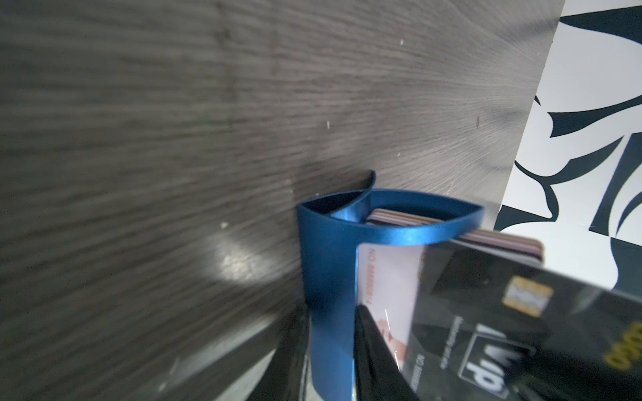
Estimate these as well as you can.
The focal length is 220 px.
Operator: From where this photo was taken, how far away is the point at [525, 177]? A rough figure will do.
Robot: I'd say 0.47 meters.
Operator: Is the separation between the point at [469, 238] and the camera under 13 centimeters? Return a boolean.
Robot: true
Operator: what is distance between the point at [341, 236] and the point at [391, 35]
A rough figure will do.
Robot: Around 0.07 meters, point to point.
